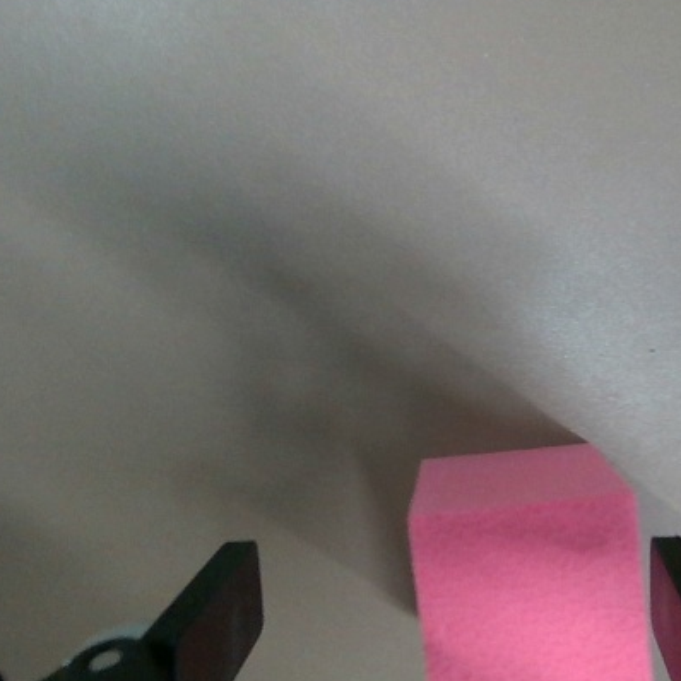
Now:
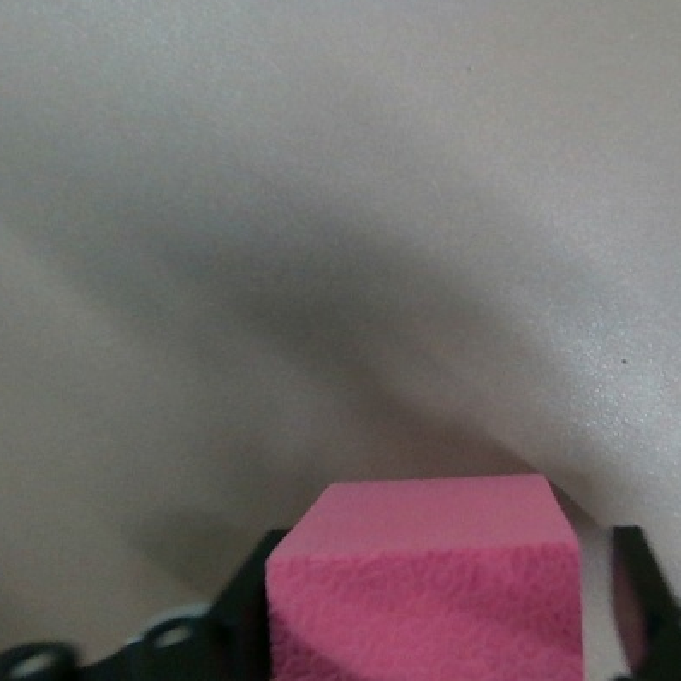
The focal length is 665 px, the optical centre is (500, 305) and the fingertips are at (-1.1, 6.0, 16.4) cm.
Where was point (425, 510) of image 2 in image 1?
[509, 475]
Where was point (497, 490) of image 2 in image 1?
[560, 458]
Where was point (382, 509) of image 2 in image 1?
[475, 476]
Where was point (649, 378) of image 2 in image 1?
[672, 363]
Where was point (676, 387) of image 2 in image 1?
out of view
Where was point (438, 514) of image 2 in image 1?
[521, 478]
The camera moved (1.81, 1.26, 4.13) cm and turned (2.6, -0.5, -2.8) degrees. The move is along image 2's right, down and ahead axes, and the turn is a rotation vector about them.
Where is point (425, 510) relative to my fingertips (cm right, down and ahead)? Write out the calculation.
In image 1: (509, 475)
Lens distortion: small
Without the rotation = (509, 475) rotated by (-2.6, 0.5, 2.8) degrees = (506, 508)
Disparity in x = 506 - 425 = 81 px
Pixels from centre = 506 - 500 = 6 px
Depth = (focal length * move right - pixels from centre * move ahead) / disparity = (665 * 1.81 - 6 * 4.13) / 81 = (1203.65 - 24.78) / 81 = 1178.87 / 81 = 14.6 cm
Right of the camera = (x - centre x) * depth / focal length = (425 - 500) * 14.6 / 665 = -1.6 cm
Down from the camera = (y - centre y) * depth / focal length = (510 - 305) * 14.6 / 665 = 4.5 cm
Offset = (right, down, depth) - fingertips = (-1.6, 4.5, 14.6) - (-1.1, 6.0, 16.4) = (-0.5, -1.5, -1.8) cm
Between the fingers? maybe
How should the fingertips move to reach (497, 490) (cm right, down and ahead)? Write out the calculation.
In image 1: (560, 458)
Lens distortion: small
Without the rotation = (560, 458) rotated by (-2.6, 0.5, 2.8) degrees = (558, 493)
Disparity in x = 558 - 497 = 61 px
Pixels from centre = 558 - 500 = 58 px
Depth = (focal length * move right - pixels from centre * move ahead) / disparity = (665 * 1.81 - 58 * 4.13) / 61 = (1203.65 - 239.54) / 61 = 964.11 / 61 = 15.8 cm
Right of the camera = (x - centre x) * depth / focal length = (497 - 500) * 15.8 / 665 = -0.1 cm
Down from the camera = (y - centre y) * depth / focal length = (490 - 305) * 15.8 / 665 = 4.4 cm
Offset = (right, down, depth) - fingertips = (-0.1, 4.4, 15.8) - (-1.1, 6.0, 16.4) = (1.0, -1.6, -0.6) cm
Between the fingers? maybe
